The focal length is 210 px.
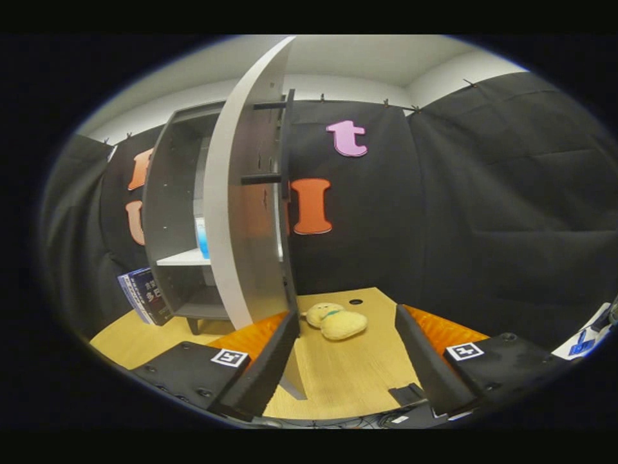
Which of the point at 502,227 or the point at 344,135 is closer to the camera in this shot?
the point at 502,227

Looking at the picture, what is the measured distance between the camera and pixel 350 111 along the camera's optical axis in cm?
99.8

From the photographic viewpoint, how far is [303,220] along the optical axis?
1018mm

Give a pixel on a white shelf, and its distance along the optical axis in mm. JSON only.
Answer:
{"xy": [183, 258], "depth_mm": 571}

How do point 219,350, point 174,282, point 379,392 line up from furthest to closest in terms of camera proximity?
point 174,282 → point 379,392 → point 219,350

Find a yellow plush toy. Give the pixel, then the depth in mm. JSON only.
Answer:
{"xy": [335, 321], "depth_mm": 548}

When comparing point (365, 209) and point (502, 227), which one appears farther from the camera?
point (365, 209)

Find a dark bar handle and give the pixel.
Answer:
(285, 144)

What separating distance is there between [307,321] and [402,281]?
66.7 cm

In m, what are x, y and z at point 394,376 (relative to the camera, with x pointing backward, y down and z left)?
(-0.330, 0.364, -0.172)

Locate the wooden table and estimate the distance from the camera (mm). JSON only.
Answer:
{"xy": [351, 374], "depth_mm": 365}

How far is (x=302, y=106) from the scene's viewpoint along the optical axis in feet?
3.277

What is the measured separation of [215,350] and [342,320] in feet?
1.772

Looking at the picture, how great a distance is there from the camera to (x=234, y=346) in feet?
0.299

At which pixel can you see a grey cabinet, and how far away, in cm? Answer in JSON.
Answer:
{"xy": [174, 212], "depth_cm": 62.5}

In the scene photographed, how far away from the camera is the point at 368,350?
446 mm

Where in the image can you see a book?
[145,295]

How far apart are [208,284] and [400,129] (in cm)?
134.4

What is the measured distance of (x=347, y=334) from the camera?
0.513 meters

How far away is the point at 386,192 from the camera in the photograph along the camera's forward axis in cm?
100.7

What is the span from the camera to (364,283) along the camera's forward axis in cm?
104.2

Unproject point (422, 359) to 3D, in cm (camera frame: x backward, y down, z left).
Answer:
(-7.4, 7.3, -5.3)

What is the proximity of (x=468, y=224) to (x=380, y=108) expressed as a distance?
895 mm
